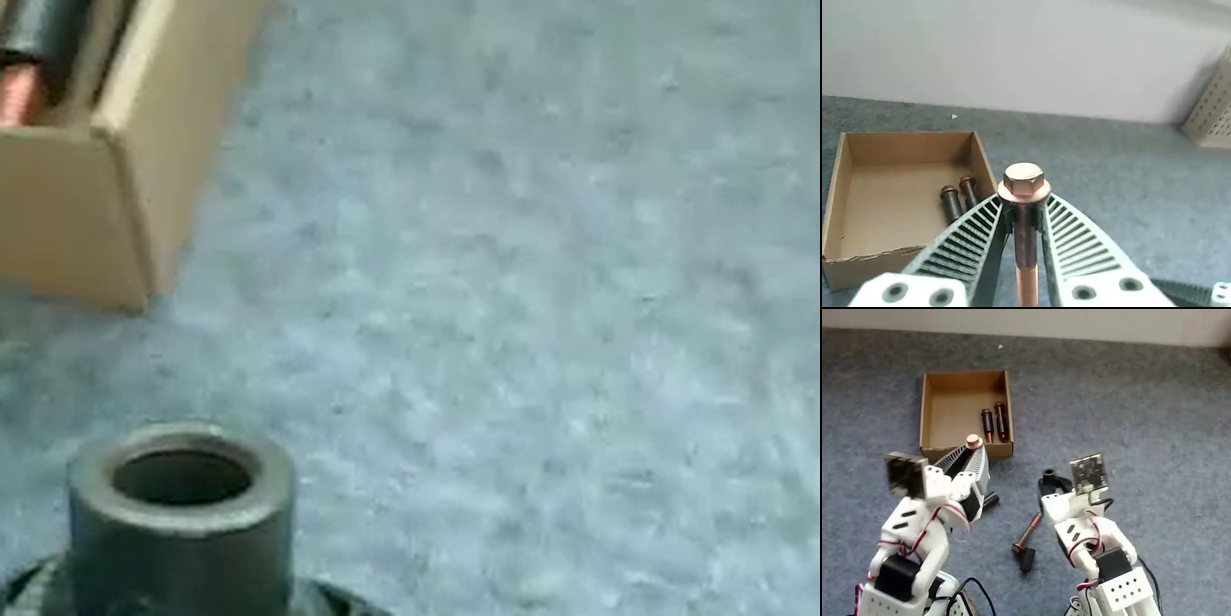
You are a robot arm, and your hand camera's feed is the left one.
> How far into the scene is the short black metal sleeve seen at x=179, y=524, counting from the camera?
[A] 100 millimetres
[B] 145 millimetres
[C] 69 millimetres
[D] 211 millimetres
[A] 100 millimetres
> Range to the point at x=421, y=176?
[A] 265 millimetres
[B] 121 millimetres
[A] 265 millimetres
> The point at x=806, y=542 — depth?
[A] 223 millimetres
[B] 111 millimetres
[A] 223 millimetres
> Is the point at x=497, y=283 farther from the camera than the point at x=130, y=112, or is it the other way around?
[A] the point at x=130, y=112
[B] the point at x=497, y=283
[B] the point at x=497, y=283
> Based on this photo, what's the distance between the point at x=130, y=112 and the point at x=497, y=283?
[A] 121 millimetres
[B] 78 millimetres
[B] 78 millimetres
